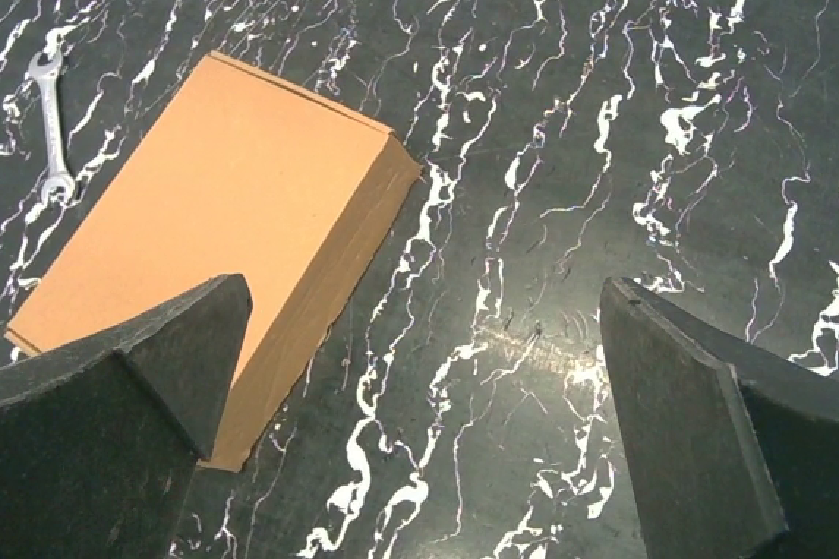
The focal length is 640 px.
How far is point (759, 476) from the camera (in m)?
0.07
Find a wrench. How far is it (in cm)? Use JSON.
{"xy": [43, 72], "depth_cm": 62.2}
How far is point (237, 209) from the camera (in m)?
0.45
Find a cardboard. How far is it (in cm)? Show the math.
Location: (262, 182)
Edge pixels: (114, 182), (334, 319)
Size in pixels = sqrt((334 - 114)^2 + (319 - 182)^2) = 259 px
Physical size ≈ 19.9 cm
Depth = focal length * physical size / size in pixels = 640 * 19.9 / 259 = 49.2 cm
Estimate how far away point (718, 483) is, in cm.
8.6
